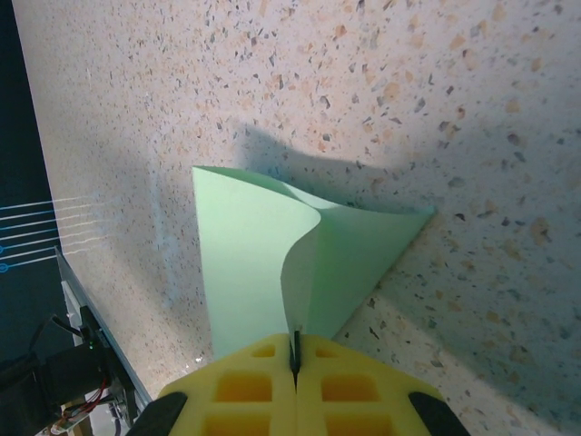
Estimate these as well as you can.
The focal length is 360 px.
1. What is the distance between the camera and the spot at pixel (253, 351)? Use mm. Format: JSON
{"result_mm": 80}
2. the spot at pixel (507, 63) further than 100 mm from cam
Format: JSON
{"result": false}
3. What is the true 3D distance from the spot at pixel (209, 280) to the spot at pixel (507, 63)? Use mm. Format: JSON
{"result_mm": 125}
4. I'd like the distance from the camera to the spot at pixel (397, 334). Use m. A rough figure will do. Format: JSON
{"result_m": 0.11}
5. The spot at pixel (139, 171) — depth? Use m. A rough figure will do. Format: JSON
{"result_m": 0.24}
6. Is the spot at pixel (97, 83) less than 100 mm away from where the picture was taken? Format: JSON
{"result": false}
